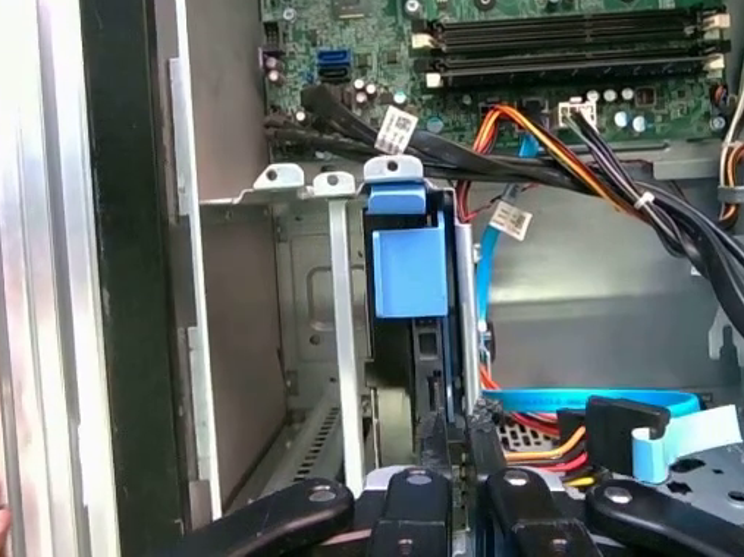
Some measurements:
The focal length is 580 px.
Determine the physical width of the blue plastic end bracket at (410, 257).

2.1cm.

